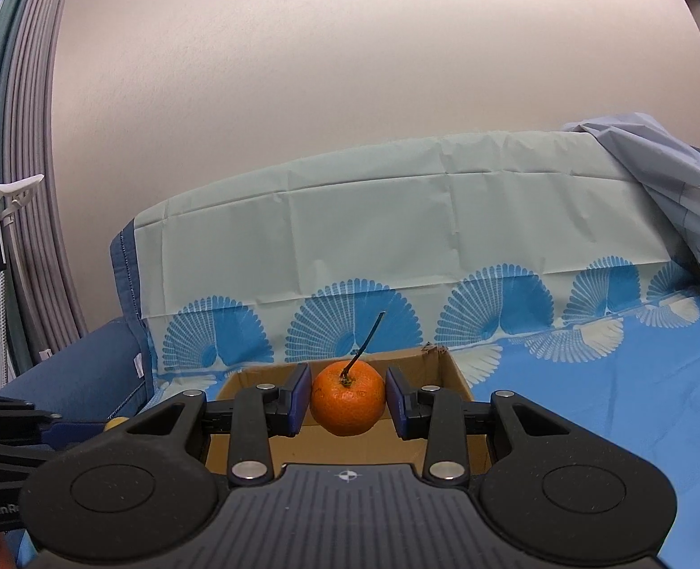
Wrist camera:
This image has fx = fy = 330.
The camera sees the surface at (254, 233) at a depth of 658 millimeters.
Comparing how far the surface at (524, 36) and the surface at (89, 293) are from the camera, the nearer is the surface at (524, 36).
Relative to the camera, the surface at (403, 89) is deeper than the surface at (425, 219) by 99 millimeters.
